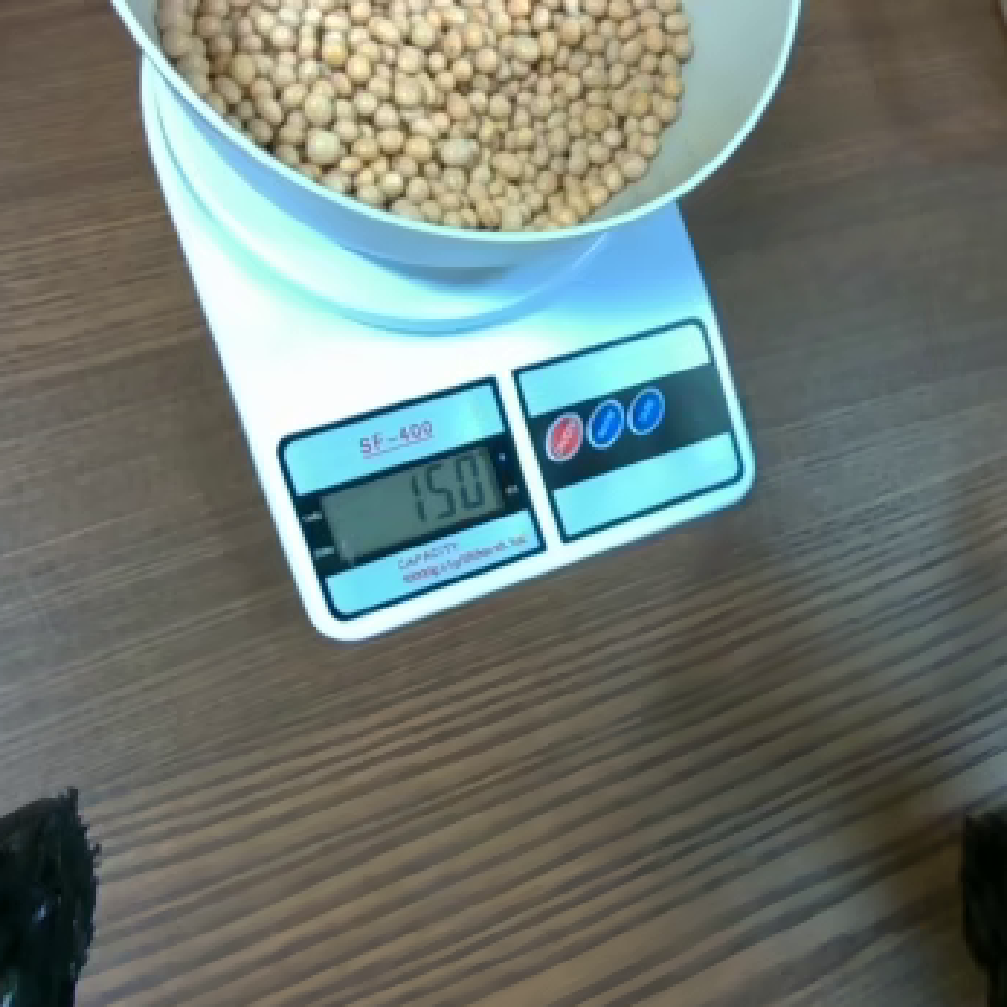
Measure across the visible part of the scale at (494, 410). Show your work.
Real span ≈ 15.2 cm
Opposite edges: (220, 363), (677, 211)
Span in pixels = √((677 - 220)² + (363 - 211)²) = 482 px
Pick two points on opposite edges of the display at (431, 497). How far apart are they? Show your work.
Real span ≈ 5.1 cm
Opposite edges: (331, 532), (495, 475)
Span in pixels = √((495 - 331)² + (532 - 475)²) = 174 px
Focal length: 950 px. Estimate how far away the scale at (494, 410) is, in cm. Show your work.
Distance = focal length · real span / span in pixels = 950 · 15.2 / 482 = 30.0 cm
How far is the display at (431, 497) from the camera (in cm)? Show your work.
Distance = focal length · real span / span in pixels = 950 · 5.1 / 174 = 27.8 cm
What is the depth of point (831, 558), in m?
0.337
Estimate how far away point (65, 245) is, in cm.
27.5
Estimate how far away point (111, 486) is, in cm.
27.3
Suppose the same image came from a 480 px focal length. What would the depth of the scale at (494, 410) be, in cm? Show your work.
Distance = focal length · real span / span in pixels = 480 · 15.2 / 482 = 15.1 cm
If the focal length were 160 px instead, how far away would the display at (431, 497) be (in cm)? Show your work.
Distance = focal length · real span / span in pixels = 160 · 5.1 / 174 = 4.7 cm
